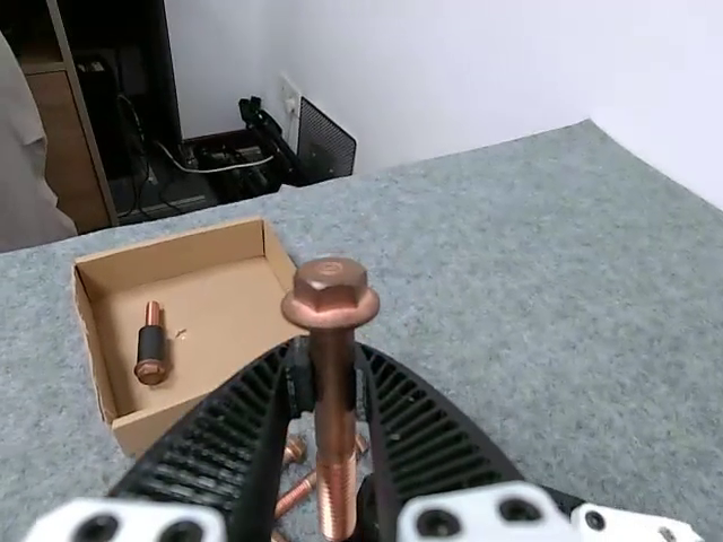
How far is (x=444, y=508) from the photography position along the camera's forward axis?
0.074m

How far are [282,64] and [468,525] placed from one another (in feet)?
5.252

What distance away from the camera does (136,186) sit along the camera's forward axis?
1636 millimetres

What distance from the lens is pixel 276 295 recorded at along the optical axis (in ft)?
1.523

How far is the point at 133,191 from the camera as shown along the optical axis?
5.343ft

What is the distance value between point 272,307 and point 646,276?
35.5cm

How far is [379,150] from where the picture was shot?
3.927ft

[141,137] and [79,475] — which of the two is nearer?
[79,475]

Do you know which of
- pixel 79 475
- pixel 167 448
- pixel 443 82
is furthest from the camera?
pixel 443 82

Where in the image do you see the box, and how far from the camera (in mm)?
(170, 242), 451 mm

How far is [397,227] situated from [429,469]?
463 mm

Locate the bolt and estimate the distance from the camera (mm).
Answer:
[330, 384], 128 mm

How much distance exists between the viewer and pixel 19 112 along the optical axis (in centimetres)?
87.9

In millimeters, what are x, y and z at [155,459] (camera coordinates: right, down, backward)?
(-33, 33, -88)

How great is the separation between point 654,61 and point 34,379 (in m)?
0.729

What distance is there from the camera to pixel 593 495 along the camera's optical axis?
1.090ft

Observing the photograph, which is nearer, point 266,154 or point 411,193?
point 411,193

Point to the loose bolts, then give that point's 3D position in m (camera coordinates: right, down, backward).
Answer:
[299, 490], at (-0.030, 0.145, -0.331)

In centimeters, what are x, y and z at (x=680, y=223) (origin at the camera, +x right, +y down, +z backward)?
(36.0, -4.6, -55.6)

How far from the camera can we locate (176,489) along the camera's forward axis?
0.271 ft
